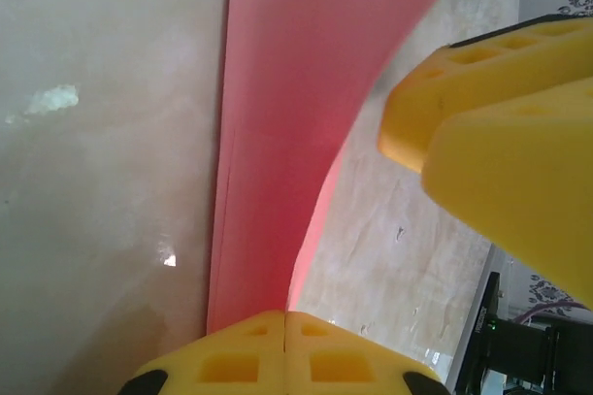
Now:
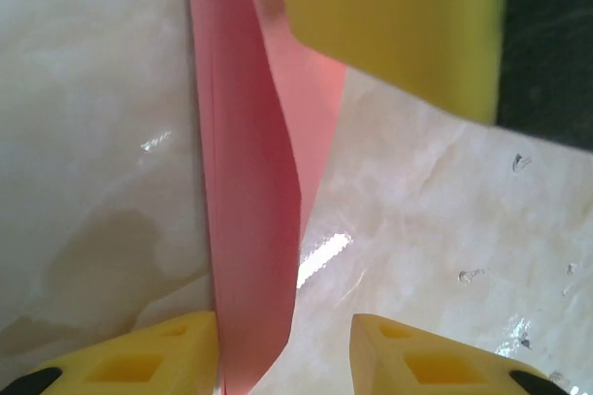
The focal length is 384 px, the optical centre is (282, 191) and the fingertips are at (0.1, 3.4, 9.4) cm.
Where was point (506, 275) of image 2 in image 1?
[385, 322]
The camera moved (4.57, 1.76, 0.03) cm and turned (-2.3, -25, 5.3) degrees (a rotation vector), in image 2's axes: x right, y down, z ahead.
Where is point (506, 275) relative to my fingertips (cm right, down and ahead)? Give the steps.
In image 1: (385, 322)
Lens distortion: small
With the camera's turn undone = (385, 322) rotated by (2.3, 25, -5.3) degrees = (617, 316)
Parallax in x = 617 − 506 = 111 px
Pixels from centre = 617 − 282 = 335 px
Depth = (focal length × move right − pixels from centre × move ahead) ÷ parallax = (384 × 4.57 − 335 × 0.03) ÷ 111 = (1754.88 − 10.05) ÷ 111 = 1744.83 ÷ 111 = 15.7 cm
Right of the camera ≈ 9.3 cm
Down from the camera ≈ 3.5 cm
From the fingertips = (right, down, depth) − fingertips = (9.3, 3.5, 15.7) − (0.1, 3.4, 9.4) = (9.2, 0.1, 6.3) cm
Between the fingers? no
